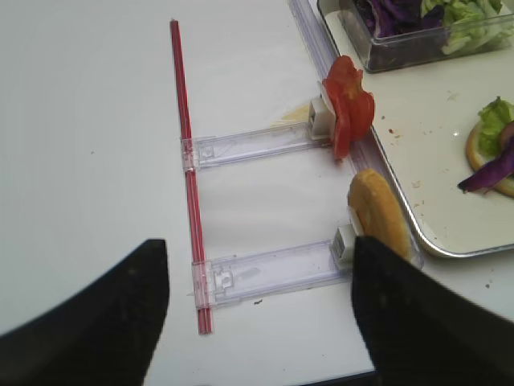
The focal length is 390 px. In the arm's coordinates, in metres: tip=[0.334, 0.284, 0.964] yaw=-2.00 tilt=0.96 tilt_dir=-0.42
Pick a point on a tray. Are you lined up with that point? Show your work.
Tray: at (429, 104)
Going straight down, the gripper lands at: (262, 366)
Error right in the image ≈ 0.183 m
Error up in the image ≈ 0.250 m
Image right, in the arm's axes = (cos(yaw), sin(yaw)) = (cos(-2.00), sin(-2.00)) = (-0.416, -0.909)
Image up, in the arm's axes = (-sin(yaw), cos(yaw)) = (0.909, -0.416)
Move = error right × image right + error up × image up = 0.183 × (-0.416, -0.909) + 0.250 × (0.909, -0.416) = (0.151, -0.270) m
Goal = tip + move = (0.334, 0.284) + (0.151, -0.270) = (0.485, 0.014) m
Distance to move = √(0.151² + (-0.270)²) = 0.309 m
Lined up (within 0.02 m)? 0.309 ≥ 0.02, so no
